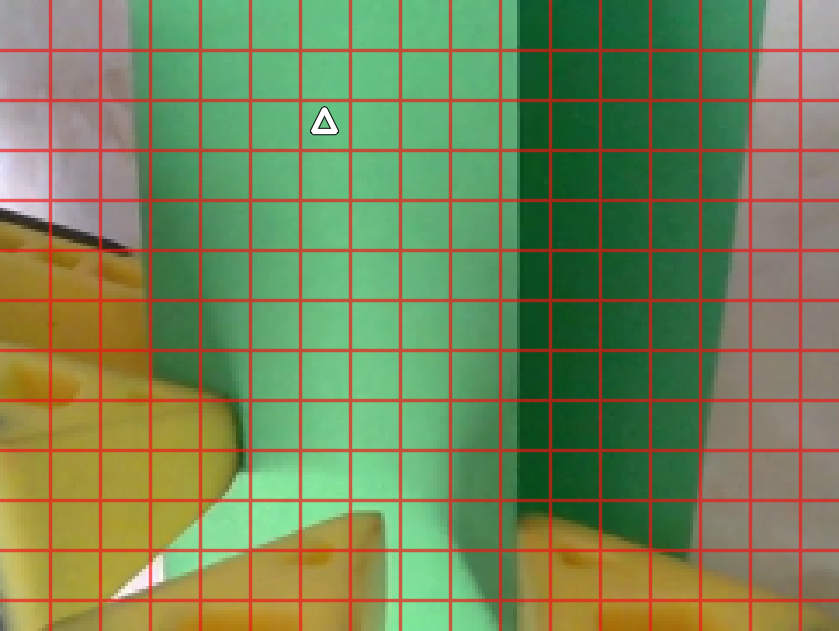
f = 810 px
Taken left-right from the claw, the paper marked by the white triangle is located 1.6 centimeters to the left.
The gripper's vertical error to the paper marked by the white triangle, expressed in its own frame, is 4.3 centimeters up.
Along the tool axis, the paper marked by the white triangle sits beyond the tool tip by 3.2 centimeters.
